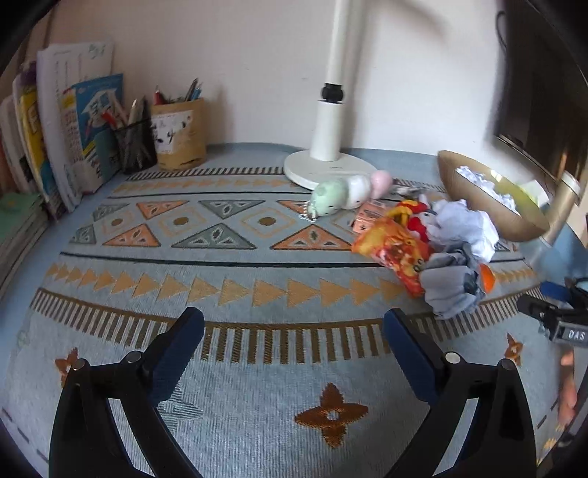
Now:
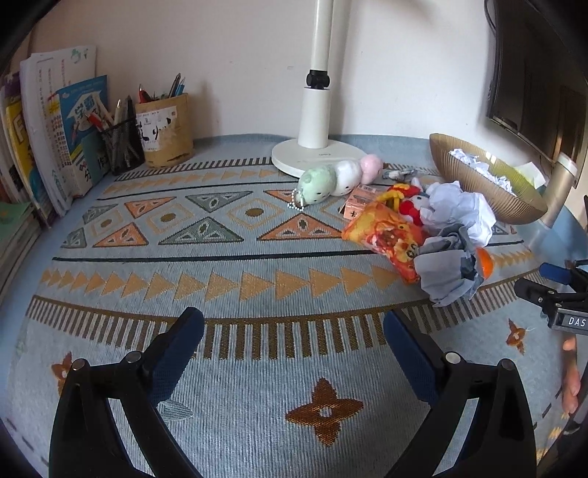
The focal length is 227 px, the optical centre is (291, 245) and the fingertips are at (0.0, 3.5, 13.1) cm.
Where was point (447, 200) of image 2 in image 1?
[453, 218]
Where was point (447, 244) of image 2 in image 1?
[452, 260]
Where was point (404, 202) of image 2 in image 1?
[412, 218]
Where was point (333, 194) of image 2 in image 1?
[344, 208]
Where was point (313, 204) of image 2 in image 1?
[324, 217]
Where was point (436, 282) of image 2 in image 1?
[440, 296]
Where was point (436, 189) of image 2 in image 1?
[444, 208]
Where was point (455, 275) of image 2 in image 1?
[458, 290]
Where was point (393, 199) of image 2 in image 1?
[401, 214]
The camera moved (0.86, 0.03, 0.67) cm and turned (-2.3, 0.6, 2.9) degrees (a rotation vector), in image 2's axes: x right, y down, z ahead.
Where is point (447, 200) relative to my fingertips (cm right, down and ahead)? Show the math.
Match in image 1: (453, 218)
Lens distortion: too large to triangulate
Estimated depth ≈ 15.3 cm
Right of the camera ≈ 12.9 cm
Down from the camera ≈ -3.8 cm
Offset = (right, down, depth) − fingertips = (12.9, -3.8, 15.3) − (0.0, 3.5, 13.1) = (12.9, -7.3, 2.2) cm
Would closing now pinch that exact spot? no
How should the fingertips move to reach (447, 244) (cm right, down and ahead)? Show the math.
Match in image 1: (452, 260)
Lens distortion: too large to triangulate
Estimated depth ≈ 13.7 cm
Right of the camera ≈ 11.4 cm
Down from the camera ≈ -0.1 cm
Offset = (right, down, depth) − fingertips = (11.4, -0.1, 13.7) − (0.0, 3.5, 13.1) = (11.4, -3.6, 0.6) cm
Would closing now pinch that exact spot? no
